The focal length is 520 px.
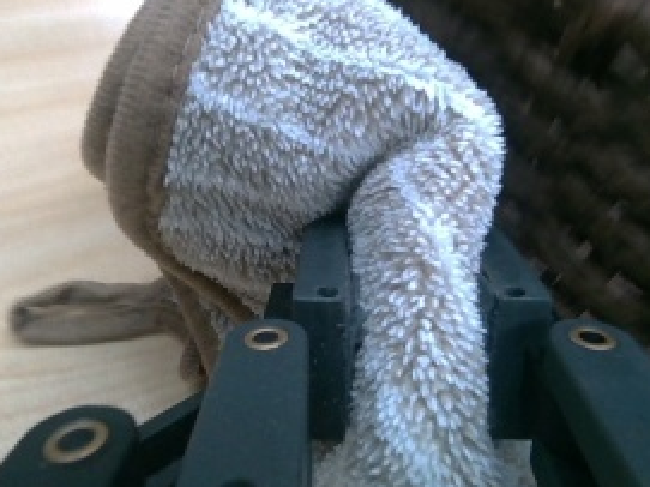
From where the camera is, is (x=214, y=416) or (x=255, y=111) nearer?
(x=214, y=416)

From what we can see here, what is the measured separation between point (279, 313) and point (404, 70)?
4.5 centimetres

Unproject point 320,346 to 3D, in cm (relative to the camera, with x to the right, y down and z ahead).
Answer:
(-0.1, 1.5, 7.6)

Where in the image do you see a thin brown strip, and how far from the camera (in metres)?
[77, 313], 0.156 metres

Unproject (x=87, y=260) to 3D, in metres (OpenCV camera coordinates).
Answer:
(-0.075, 0.005, 0.168)

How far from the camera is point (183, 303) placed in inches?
5.18

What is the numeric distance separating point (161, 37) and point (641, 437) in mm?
91

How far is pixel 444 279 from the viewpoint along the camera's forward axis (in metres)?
0.079

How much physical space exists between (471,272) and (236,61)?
5.3cm

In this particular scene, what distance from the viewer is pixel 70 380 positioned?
14.4 centimetres

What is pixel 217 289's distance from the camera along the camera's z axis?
0.379ft

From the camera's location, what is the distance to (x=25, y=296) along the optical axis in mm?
156

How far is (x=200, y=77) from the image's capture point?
88mm

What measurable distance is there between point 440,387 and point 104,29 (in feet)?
0.803

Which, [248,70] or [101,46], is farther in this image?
[101,46]

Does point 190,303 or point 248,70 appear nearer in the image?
point 248,70

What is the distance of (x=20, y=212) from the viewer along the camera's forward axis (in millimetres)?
174

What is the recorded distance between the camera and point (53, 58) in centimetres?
22.6

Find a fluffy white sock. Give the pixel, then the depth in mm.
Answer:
(317, 145), 90 mm
